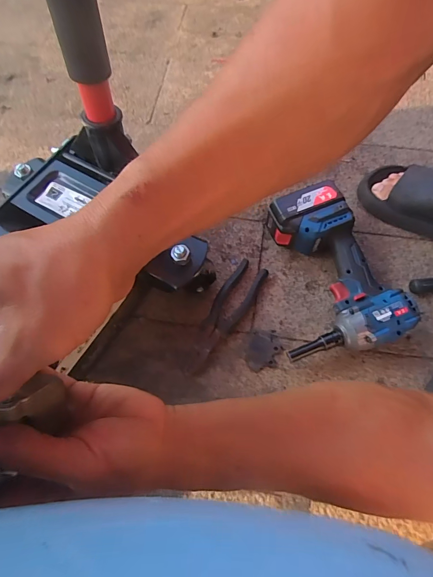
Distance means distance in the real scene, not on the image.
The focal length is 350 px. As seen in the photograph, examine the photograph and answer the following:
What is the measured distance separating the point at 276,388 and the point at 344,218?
0.868 feet

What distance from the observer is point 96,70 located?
1.205 ft

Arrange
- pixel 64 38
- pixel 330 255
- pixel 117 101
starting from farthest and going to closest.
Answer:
pixel 117 101, pixel 330 255, pixel 64 38

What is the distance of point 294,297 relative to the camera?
0.544 m

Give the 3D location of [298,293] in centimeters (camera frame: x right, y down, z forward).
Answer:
(12.7, 0.8, 54.7)

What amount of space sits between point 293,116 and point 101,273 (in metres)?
0.124

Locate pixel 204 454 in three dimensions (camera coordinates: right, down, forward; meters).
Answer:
(-0.008, 0.110, 0.233)

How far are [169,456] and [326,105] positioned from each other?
0.224 m

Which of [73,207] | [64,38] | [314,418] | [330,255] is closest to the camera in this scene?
[314,418]

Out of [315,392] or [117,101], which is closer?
[315,392]

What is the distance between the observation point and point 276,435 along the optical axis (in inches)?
9.60

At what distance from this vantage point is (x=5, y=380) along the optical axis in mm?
158

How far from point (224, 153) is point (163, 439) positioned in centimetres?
17.9

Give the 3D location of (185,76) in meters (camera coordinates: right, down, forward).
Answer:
(-0.065, -0.449, 0.745)

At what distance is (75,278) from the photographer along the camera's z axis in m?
0.163

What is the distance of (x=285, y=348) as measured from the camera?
20.04 inches

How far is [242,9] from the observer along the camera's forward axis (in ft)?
2.699

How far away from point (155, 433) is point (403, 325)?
37.1 centimetres

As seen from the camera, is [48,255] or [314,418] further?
[314,418]

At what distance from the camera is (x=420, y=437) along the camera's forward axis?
23.8 cm

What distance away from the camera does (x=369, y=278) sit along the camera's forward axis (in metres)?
0.502

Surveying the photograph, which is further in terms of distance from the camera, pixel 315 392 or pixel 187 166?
pixel 315 392

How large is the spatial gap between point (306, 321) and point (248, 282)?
0.108 metres
